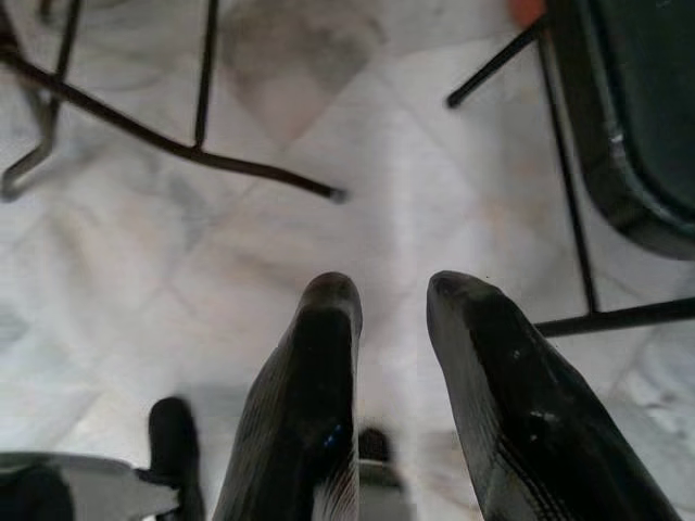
Q: Out of the spot at (608,193) and the spot at (349,164), which one is the farther away?
A: spot at (349,164)
Q: Out of the spot at (494,123) and the spot at (632,32), which one is the farther away?
A: spot at (494,123)
Q: what depth is the spot at (522,157) at
(in centimeters)
A: 77.8
Q: Judge whether the spot at (210,391) lies more than 40 centimeters away from the camera.
A: yes
